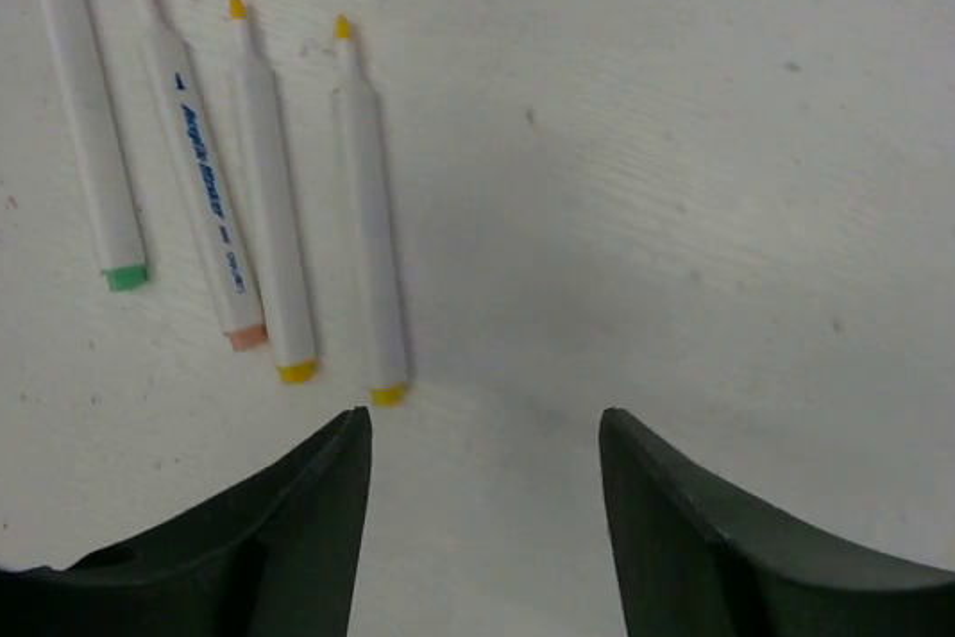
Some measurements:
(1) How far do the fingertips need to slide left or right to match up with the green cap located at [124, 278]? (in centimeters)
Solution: 10.7cm to the left.
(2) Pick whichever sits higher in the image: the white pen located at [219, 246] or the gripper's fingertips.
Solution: The white pen located at [219, 246].
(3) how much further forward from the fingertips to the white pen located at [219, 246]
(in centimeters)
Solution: About 6.2cm.
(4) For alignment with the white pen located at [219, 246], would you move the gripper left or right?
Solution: Left.
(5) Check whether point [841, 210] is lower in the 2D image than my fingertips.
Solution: No.
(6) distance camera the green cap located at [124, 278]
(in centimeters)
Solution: About 20.7cm.
